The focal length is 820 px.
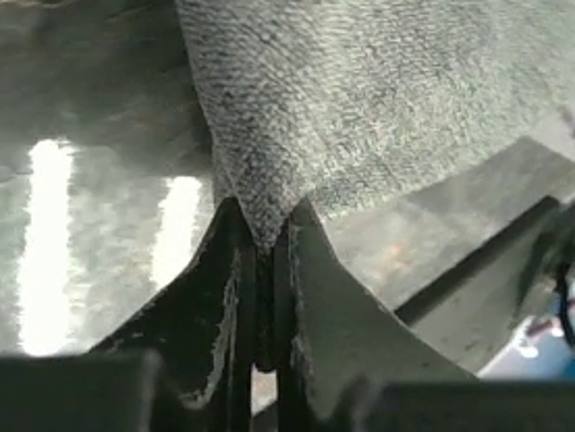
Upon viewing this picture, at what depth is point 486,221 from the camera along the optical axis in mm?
362

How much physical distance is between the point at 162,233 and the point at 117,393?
5.64 inches

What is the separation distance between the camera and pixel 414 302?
35.4 centimetres

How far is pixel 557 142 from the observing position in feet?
1.278

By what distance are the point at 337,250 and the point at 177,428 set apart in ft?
0.691

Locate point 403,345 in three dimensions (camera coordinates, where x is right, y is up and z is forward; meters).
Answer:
(0.012, -0.013, 0.086)

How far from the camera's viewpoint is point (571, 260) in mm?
497

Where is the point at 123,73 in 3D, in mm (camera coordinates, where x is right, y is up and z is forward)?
(-28, 25, 139)

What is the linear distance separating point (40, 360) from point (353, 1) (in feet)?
0.444

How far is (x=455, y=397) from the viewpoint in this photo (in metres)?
0.034

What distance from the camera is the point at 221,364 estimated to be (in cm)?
7.9

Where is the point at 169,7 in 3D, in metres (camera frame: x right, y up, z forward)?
(-0.021, 0.036, 0.138)

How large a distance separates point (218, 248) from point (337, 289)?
23 mm

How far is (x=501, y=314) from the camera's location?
1.533 ft

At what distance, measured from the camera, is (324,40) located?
154 mm

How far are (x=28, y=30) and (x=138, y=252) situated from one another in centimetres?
6.5

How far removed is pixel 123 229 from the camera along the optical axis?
0.164m
